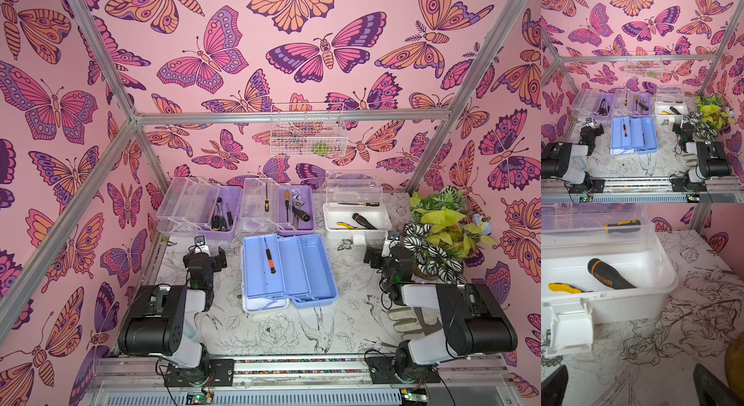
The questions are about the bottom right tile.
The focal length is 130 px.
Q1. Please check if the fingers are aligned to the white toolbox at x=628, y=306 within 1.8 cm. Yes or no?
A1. yes

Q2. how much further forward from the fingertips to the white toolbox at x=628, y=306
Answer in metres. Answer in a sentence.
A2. For the fingertips to be even with the white toolbox at x=628, y=306, the arm must advance 0.081 m.

